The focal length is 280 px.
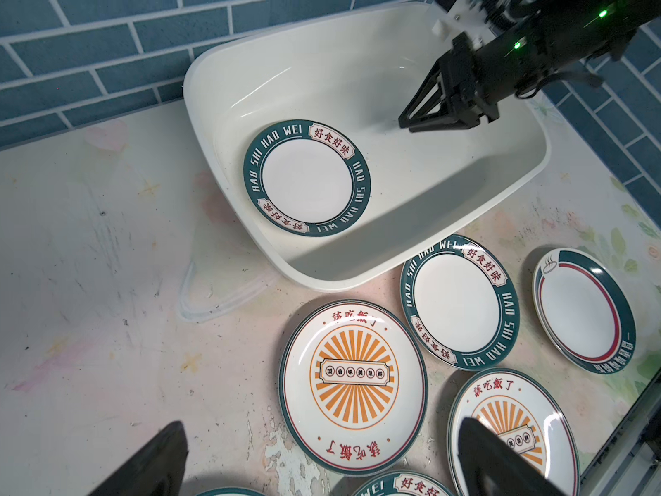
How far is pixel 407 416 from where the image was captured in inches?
12.72

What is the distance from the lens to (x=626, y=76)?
569mm

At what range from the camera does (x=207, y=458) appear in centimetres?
27.4

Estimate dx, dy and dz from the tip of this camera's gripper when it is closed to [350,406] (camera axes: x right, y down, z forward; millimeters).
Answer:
(26, 119, 227)

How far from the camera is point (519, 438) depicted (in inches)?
13.89

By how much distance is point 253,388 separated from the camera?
0.306 metres

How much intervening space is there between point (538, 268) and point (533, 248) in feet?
0.137

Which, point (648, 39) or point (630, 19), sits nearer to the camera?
point (630, 19)

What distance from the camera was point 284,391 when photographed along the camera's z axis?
29.9cm

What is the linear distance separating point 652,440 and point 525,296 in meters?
0.240

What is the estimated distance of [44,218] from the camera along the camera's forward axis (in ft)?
1.062

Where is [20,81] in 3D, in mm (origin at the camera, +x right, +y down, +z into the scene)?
(-357, -180, 321)

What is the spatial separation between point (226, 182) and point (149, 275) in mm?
147

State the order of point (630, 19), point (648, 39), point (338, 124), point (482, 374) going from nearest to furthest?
point (630, 19) < point (482, 374) < point (338, 124) < point (648, 39)

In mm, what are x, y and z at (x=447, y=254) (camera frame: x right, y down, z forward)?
(172, 11, 416)

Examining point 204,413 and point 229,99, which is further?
point 229,99

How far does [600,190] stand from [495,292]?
35.5 centimetres

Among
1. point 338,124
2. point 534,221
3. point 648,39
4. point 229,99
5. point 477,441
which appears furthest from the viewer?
point 648,39

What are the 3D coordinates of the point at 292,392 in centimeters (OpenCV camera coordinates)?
(-4.4, 15.3, 30.7)

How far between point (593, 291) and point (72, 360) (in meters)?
0.726

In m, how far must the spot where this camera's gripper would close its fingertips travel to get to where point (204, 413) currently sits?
0.261

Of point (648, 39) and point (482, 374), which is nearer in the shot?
point (482, 374)

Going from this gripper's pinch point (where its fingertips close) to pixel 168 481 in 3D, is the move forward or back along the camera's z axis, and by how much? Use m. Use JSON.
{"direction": "back", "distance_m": 0.021}

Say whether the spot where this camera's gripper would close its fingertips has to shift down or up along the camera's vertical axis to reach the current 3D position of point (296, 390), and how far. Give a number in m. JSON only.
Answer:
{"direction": "down", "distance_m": 0.098}

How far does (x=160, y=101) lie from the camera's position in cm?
42.4

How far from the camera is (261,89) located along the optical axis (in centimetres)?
41.2

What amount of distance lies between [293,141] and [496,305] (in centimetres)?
36.8
